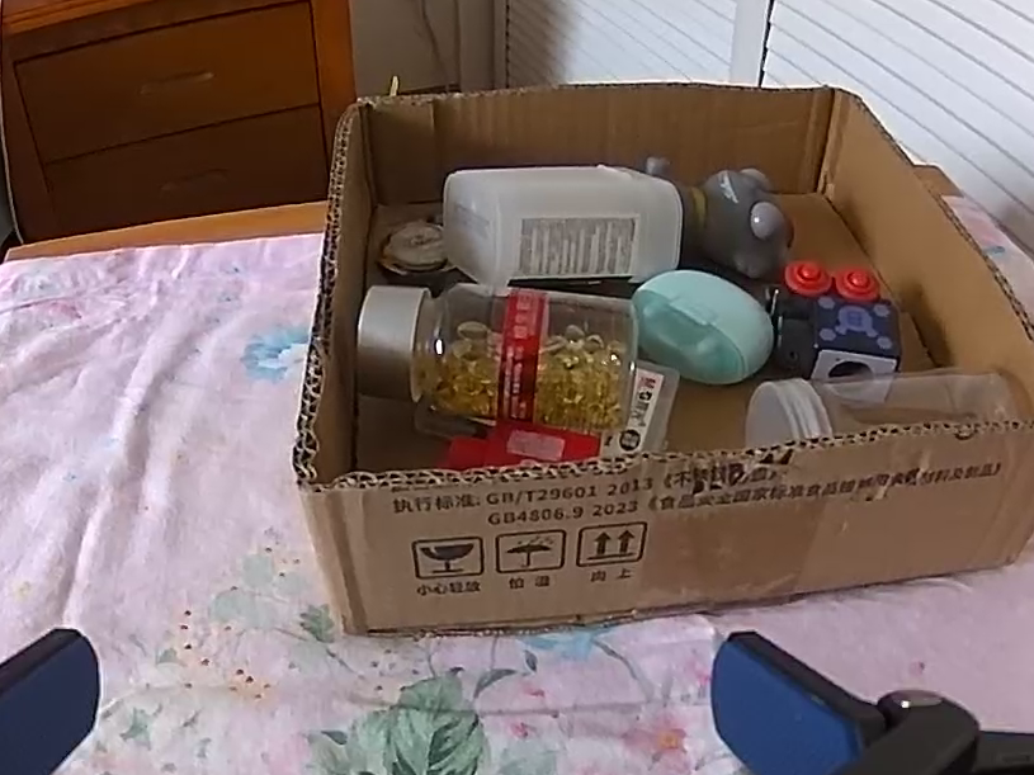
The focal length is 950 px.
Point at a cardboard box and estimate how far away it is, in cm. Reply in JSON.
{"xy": [702, 523], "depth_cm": 26.7}
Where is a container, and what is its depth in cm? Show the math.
Location: (482, 357)
Opposite edges: (357, 340), (632, 369)
Size in pixels = √((632 - 357)² + (369 - 340)²) = 277 px
Actual size ≈ 9.2 cm
Distance from the camera = focal length · actual size / size in pixels = 950 · 9.2 / 277 = 31.6 cm
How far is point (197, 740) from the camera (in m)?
0.282
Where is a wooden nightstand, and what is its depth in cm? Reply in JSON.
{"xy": [179, 81], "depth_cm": 111.2}
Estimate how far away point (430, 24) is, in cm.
157.3
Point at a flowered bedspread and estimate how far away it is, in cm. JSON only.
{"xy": [109, 487], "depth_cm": 36.2}
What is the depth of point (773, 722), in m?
0.114
